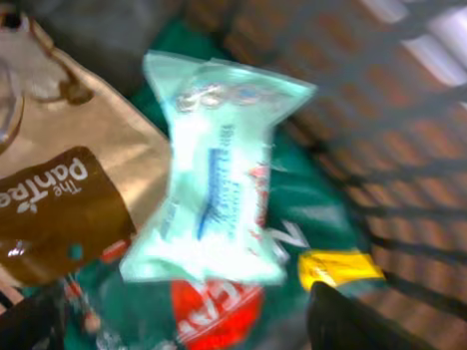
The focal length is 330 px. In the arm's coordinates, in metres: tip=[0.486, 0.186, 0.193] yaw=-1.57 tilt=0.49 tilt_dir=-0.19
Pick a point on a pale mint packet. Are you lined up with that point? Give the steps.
Pale mint packet: at (217, 184)
Going straight down, the gripper lands at: (175, 254)
Error right in the image ≈ 0.020 m
Error up in the image ≈ 0.036 m
Image right, in the arm's axes = (cos(yaw), sin(yaw)) = (cos(-1.57), sin(-1.57)) = (0.001, -1.000)
Image up, in the arm's axes = (-sin(yaw), cos(yaw)) = (1.000, 0.001)
Move = error right × image right + error up × image up = 0.020 × (0.001, -1.000) + 0.036 × (1.000, 0.001) = (0.036, -0.020) m
New position = tip + move = (0.486, 0.186) + (0.036, -0.020) = (0.522, 0.166) m
Distance to move = √(0.036² + (-0.020)²) = 0.041 m
Lined up (within 0.02 m)? 0.041 ≥ 0.02, so no
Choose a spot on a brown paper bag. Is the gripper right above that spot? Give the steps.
Brown paper bag: at (43, 189)
Going straight down, the gripper lands at: (175, 254)
Error right in the image ≈ -0.072 m
Error up in the image ≈ 0.033 m
Image right, in the arm's axes = (cos(yaw), sin(yaw)) = (cos(-1.57), sin(-1.57)) = (0.001, -1.000)
Image up, in the arm's axes = (-sin(yaw), cos(yaw)) = (1.000, 0.001)
Move = error right × image right + error up × image up = -0.072 × (0.001, -1.000) + 0.033 × (1.000, 0.001) = (0.033, 0.072) m
New position = tip + move = (0.486, 0.186) + (0.033, 0.072) = (0.519, 0.258) m
Distance to move = √(0.033² + 0.072²) = 0.079 m
Lined up (within 0.02 m)? 0.079 ≥ 0.02, so no
